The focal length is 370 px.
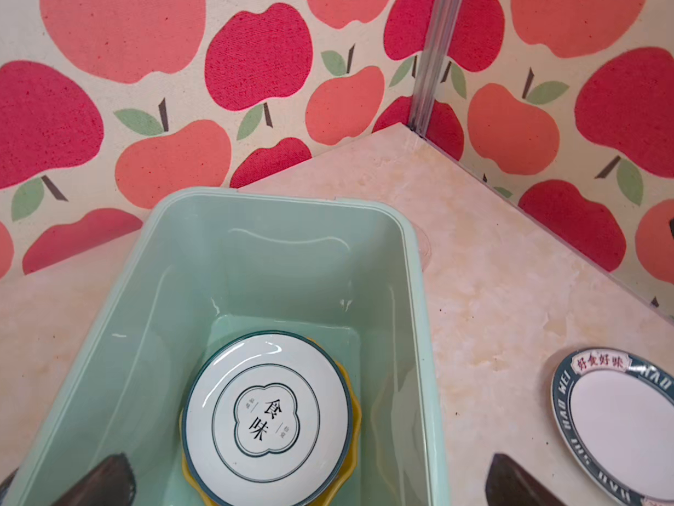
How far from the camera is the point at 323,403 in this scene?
40.7 cm

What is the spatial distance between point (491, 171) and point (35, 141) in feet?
2.530

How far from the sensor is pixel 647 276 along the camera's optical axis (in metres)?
0.618

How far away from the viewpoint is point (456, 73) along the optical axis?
0.757 meters

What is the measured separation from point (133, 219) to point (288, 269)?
0.328 meters

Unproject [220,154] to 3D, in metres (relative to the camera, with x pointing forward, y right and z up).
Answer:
(0.619, -0.202, 0.158)

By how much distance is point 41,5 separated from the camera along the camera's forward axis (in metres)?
0.379

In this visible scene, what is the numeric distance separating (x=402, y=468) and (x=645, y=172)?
0.555 metres

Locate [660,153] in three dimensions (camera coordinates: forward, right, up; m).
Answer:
(0.548, 0.442, 0.127)

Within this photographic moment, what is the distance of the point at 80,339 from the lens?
0.456m

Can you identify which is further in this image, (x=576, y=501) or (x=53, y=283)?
(x=53, y=283)

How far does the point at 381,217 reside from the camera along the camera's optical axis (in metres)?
0.367

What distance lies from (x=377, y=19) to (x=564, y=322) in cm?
54.4

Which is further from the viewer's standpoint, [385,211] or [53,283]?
[53,283]

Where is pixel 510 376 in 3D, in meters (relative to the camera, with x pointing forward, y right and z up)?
(0.479, 0.215, -0.145)

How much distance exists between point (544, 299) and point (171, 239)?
0.513 meters

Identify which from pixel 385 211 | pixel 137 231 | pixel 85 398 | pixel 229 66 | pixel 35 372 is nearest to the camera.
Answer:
pixel 85 398

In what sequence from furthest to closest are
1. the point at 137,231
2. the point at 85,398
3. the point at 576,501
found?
the point at 137,231 > the point at 576,501 > the point at 85,398

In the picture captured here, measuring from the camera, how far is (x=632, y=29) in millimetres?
521

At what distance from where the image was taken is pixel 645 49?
519 millimetres

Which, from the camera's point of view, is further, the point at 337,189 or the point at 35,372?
the point at 337,189

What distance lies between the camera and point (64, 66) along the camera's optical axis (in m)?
0.419

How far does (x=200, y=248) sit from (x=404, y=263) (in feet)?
0.719
